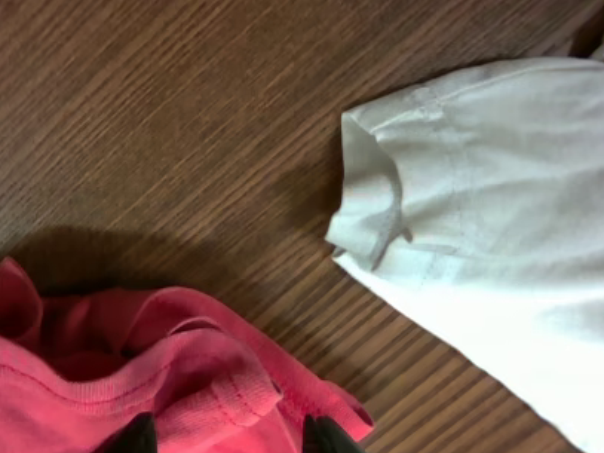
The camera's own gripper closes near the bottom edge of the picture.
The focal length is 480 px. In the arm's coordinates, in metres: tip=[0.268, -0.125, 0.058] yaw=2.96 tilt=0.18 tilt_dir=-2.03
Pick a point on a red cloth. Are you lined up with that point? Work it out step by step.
Red cloth: at (33, 372)
Spot straight below the gripper: (234, 348)
Gap right in the image ≈ -0.054 m
Gap up in the image ≈ -0.005 m
Image right, in the arm's axes = (cos(yaw), sin(yaw)) = (cos(2.96), sin(2.96)) = (-0.984, 0.181)
Image up, in the arm's axes = (-sin(yaw), cos(yaw)) = (-0.181, -0.984)
Move = gap right · image right + gap up · image up = -0.054 · (-0.984, 0.181) + (-0.005) · (-0.181, -0.984) = (0.054, -0.005) m
Goal = tip + move = (0.268, -0.125) + (0.054, -0.005) = (0.322, -0.130) m
Distance to move = √(0.054² + (-0.005)²) = 0.054 m
Lined up (within 0.02 m)? 0.054 ≥ 0.02, so no
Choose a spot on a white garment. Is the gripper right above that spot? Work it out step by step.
White garment: at (524, 226)
Spot straight below the gripper: (234, 348)
Gap right in the image ≈ 0.087 m
Gap up in the image ≈ 0.031 m
Image right, in the arm's axes = (cos(yaw), sin(yaw)) = (cos(2.96), sin(2.96)) = (-0.984, 0.181)
Image up, in the arm's axes = (-sin(yaw), cos(yaw)) = (-0.181, -0.984)
Move = gap right · image right + gap up · image up = 0.087 · (-0.984, 0.181) + 0.031 · (-0.181, -0.984) = (-0.091, -0.015) m
Goal = tip + move = (0.268, -0.125) + (-0.091, -0.015) = (0.177, -0.140) m
Distance to move = √((-0.091)² + (-0.015)²) = 0.092 m
Lined up (within 0.02 m)? 0.092 ≥ 0.02, so no
